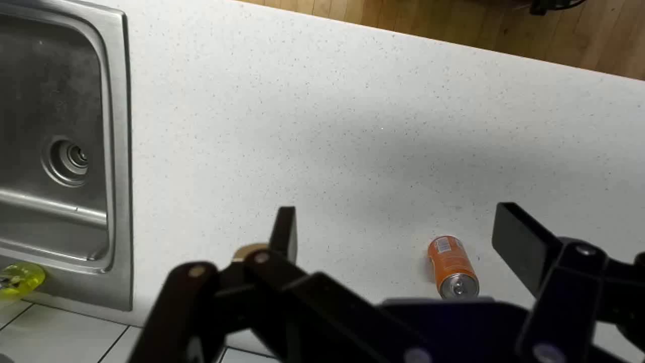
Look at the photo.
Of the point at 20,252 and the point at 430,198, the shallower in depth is the point at 430,198.
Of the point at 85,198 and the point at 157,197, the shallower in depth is the point at 157,197.
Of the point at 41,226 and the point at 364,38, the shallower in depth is the point at 364,38.
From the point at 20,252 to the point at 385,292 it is 69.7cm.
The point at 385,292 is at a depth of 65.0cm.
